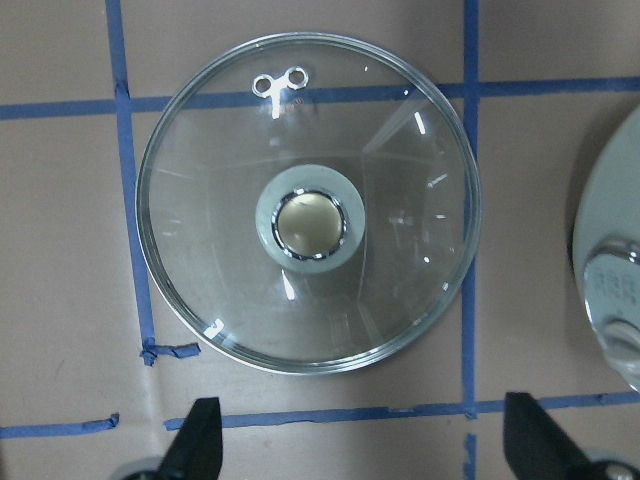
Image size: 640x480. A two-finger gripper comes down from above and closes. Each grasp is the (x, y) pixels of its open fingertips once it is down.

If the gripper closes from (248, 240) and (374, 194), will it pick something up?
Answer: Yes

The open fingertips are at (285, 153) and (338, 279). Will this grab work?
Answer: Yes

